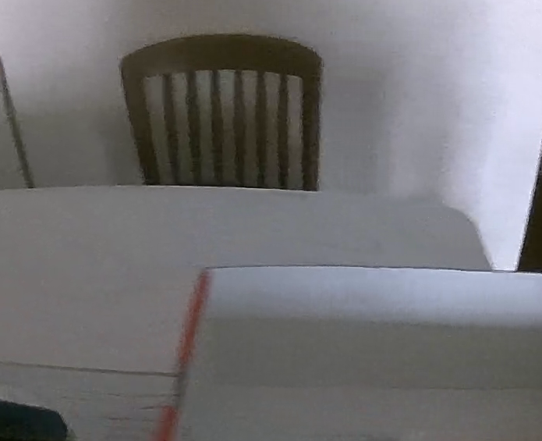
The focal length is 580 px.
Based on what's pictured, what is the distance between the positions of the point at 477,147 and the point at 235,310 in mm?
998

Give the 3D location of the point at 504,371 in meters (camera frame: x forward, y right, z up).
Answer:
(0.370, 0.162, -0.100)

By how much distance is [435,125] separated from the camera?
1.204 m

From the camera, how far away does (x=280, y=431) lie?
14.54 inches

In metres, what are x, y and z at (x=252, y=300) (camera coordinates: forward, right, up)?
(0.366, -0.012, -0.050)

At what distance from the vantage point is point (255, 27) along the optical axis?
1.145 m

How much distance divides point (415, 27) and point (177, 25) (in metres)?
0.476

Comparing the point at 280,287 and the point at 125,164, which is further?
the point at 125,164

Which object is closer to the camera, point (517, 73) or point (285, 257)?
point (285, 257)

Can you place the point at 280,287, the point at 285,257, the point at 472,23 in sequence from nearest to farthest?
the point at 280,287, the point at 285,257, the point at 472,23

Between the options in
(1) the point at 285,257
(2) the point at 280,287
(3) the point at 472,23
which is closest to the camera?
(2) the point at 280,287

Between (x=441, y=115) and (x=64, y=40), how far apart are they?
0.825 meters

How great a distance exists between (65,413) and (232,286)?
0.173m

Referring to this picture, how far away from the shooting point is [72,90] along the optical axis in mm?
1249

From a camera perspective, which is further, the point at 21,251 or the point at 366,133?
the point at 366,133

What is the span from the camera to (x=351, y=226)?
58.2 cm

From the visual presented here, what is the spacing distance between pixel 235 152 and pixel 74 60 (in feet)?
1.380

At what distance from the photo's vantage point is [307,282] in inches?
14.28

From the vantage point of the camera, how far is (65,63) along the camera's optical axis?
1.215m

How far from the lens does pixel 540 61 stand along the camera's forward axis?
1.091 m

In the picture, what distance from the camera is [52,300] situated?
52.6cm

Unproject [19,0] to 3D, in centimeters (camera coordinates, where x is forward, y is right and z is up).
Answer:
(113.7, -55.1, 51.1)

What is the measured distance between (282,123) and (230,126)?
0.119 m
